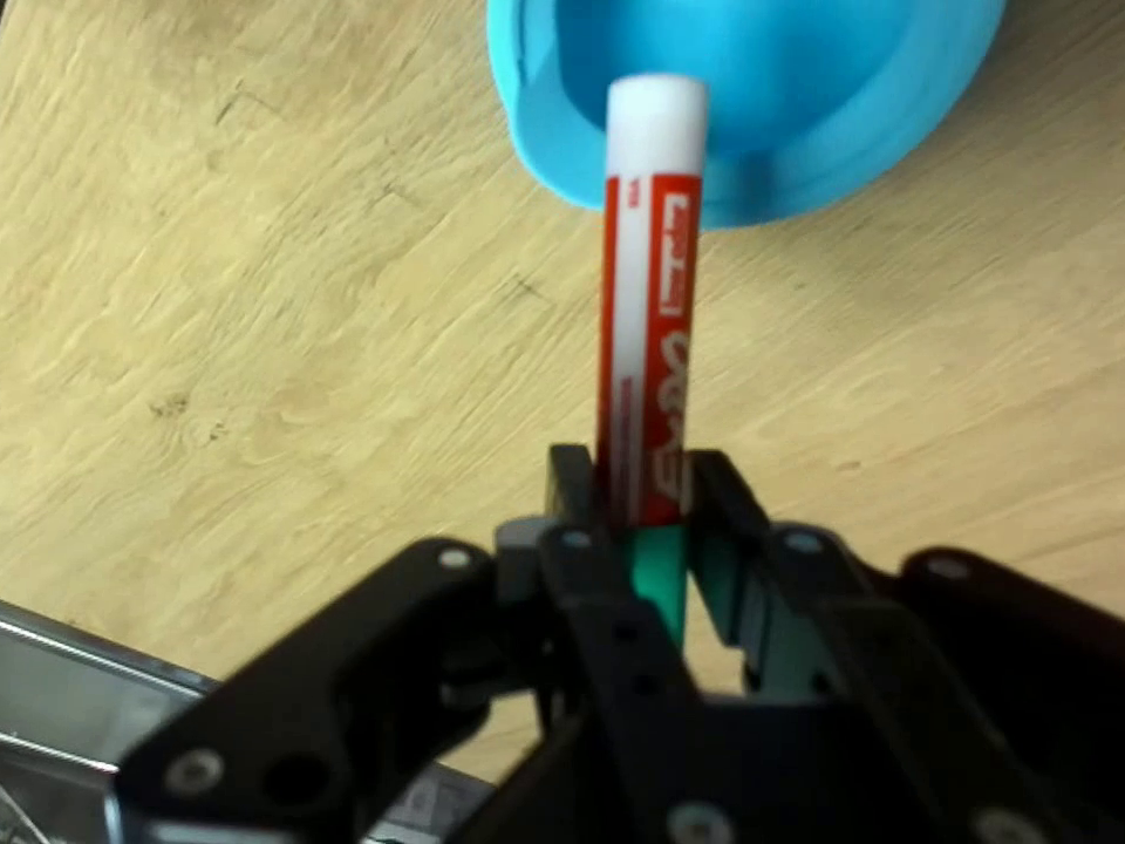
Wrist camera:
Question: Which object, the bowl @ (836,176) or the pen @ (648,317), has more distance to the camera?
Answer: bowl

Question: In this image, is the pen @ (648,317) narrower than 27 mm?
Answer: yep

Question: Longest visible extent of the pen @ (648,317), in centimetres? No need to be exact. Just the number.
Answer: 8

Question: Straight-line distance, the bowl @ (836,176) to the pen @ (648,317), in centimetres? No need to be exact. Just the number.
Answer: 7

